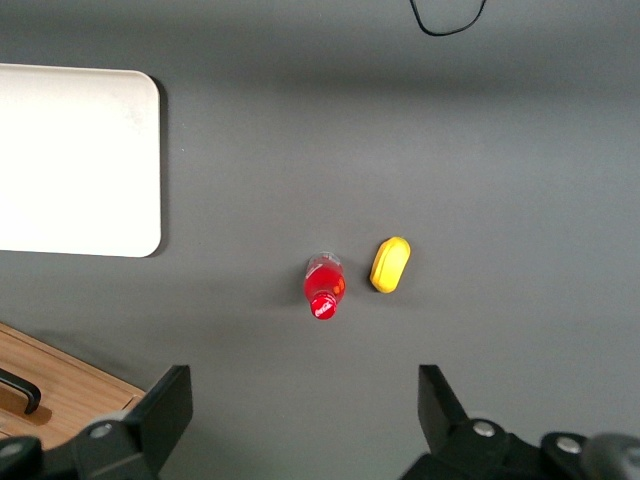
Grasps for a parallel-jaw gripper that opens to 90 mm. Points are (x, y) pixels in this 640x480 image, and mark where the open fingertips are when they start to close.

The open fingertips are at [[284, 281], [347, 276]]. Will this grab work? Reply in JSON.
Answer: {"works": false, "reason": "slips"}

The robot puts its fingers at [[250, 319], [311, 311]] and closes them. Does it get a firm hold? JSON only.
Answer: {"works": false, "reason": "finger_hits_object"}

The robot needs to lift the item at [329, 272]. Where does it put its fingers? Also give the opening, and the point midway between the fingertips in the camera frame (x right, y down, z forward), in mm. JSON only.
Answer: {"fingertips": [[290, 300], [354, 294]], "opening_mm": 72, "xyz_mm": [-2, 64, 434]}

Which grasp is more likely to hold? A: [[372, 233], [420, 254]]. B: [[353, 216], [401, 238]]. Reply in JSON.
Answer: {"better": "A", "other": "finger_hits_object"}

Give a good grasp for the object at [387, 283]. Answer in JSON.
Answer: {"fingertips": [[372, 245], [399, 283]]}

